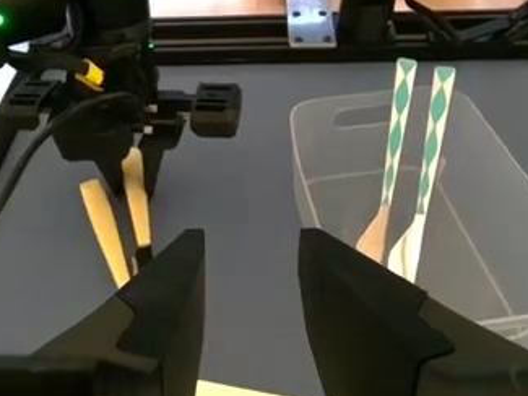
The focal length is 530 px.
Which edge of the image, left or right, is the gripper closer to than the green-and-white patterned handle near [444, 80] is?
Left.
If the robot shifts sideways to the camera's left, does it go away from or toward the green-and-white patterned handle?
Away from.
